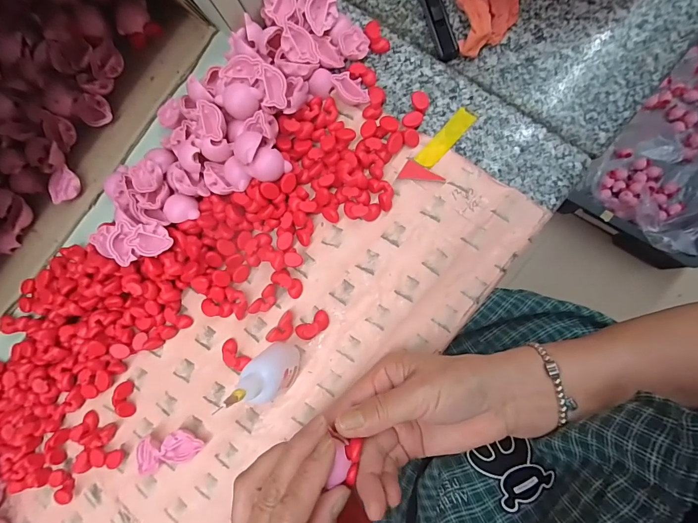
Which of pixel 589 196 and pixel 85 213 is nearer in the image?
pixel 85 213

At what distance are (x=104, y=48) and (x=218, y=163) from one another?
0.570ft

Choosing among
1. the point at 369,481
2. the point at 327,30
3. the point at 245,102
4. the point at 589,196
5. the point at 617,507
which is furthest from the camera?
the point at 589,196

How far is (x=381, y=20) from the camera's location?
1.169 ft

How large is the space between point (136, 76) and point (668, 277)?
3.852 feet

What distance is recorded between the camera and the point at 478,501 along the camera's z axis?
0.258 metres

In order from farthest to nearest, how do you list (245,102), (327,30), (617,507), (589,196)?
(589,196) → (327,30) → (245,102) → (617,507)

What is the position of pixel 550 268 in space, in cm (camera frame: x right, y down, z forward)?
(54.1, 1.9, 99.4)

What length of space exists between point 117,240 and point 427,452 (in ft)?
0.995

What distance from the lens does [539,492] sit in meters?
0.242

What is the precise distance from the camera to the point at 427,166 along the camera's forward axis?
1.048ft

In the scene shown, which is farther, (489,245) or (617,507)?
(489,245)

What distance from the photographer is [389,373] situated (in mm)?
273

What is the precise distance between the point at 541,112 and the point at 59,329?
1.550 feet

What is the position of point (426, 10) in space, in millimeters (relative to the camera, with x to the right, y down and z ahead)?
(72, -233, 343)

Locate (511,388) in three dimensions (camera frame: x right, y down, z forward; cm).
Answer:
(10.9, 8.5, 24.8)

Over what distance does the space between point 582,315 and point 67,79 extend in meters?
0.568

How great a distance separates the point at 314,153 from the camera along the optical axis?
0.325 metres

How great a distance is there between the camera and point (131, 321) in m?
0.348

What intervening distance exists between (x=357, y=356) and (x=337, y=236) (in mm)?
106

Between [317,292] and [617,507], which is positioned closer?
[617,507]

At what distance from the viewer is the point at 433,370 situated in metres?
0.253

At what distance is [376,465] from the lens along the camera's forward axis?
0.246 metres
